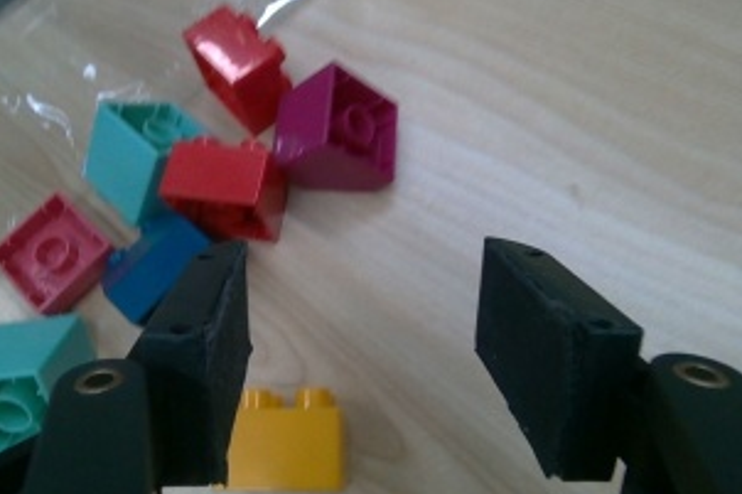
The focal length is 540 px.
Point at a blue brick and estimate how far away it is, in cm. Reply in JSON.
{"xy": [136, 131], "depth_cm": 16.9}
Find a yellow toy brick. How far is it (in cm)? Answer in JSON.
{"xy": [288, 438], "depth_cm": 14.1}
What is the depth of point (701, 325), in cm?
15.8
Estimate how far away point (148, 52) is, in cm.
22.1
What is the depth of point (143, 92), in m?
0.214
